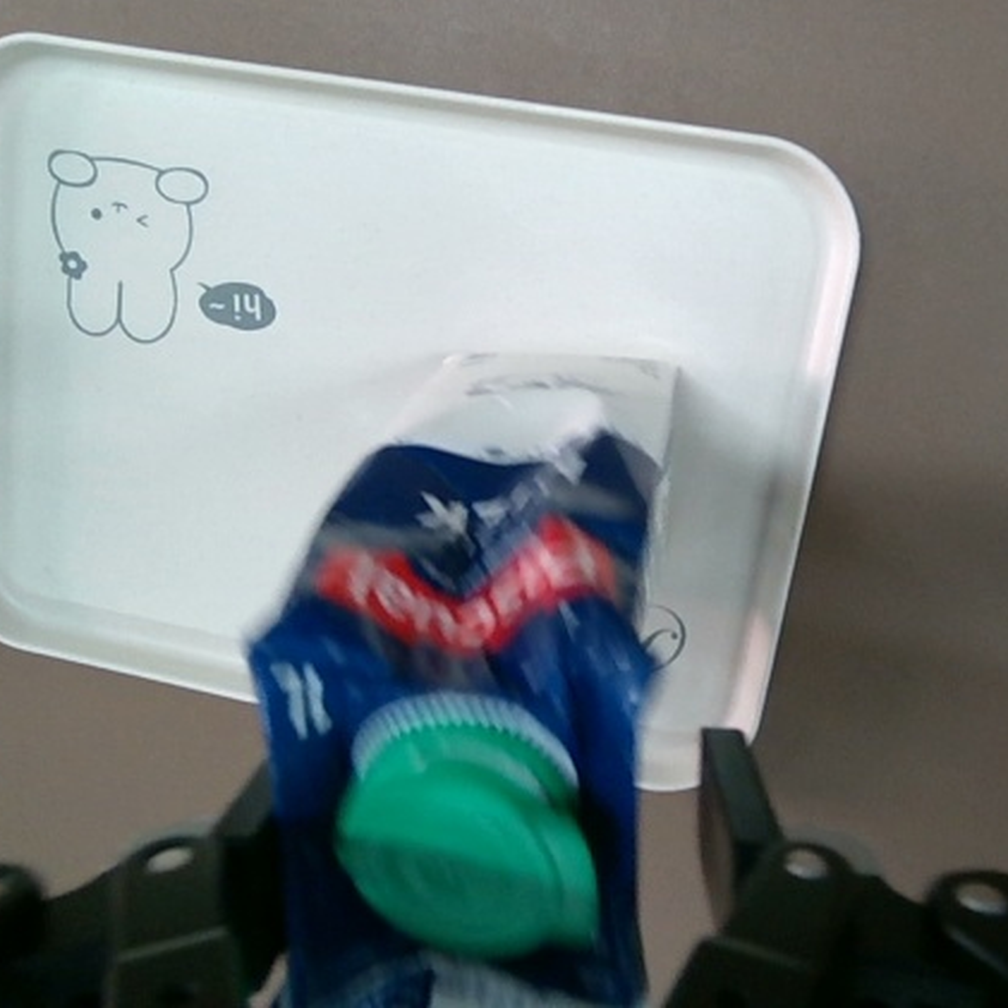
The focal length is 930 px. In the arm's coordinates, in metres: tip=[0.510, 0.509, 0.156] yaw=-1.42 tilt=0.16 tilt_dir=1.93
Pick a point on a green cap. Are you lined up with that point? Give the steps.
Green cap: at (470, 851)
Spot straight below the gripper: (521, 774)
Offset right in the picture ≈ 0.006 m (as if seen from straight overhead; perspective puts the point's pixel left of the landing spot)
Offset up in the picture ≈ 0.021 m (as if seen from straight overhead; perspective puts the point's pixel below the landing spot)
Picture right, in the arm's axes = (cos(yaw), sin(yaw)) = (cos(-1.42), sin(-1.42)) = (0.150, -0.989)
Picture up, in the arm's axes = (-sin(yaw), cos(yaw)) = (0.989, 0.150)
Move = offset right · picture right + offset up · picture up = 0.006 · (0.150, -0.989) + 0.021 · (0.989, 0.150) = (0.022, -0.003) m
Target = tip + move = (0.510, 0.509) + (0.022, -0.003) = (0.532, 0.506) m
Distance to move = √(0.022² + (-0.003)²) = 0.022 m
Lined up (within 0.02 m)? 0.022 ≥ 0.02, so no
